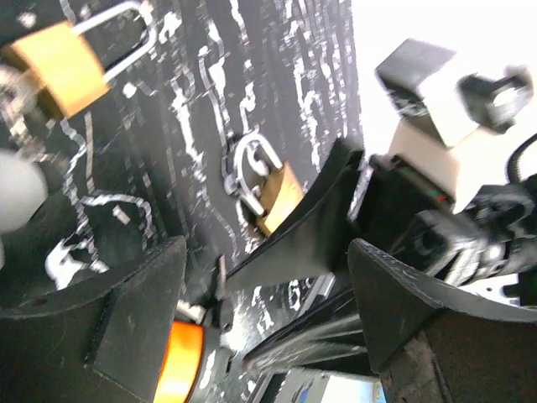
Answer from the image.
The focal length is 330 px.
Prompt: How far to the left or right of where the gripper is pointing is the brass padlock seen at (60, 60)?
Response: 79 mm to the left

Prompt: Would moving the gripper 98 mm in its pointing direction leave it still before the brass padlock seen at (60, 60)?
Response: no

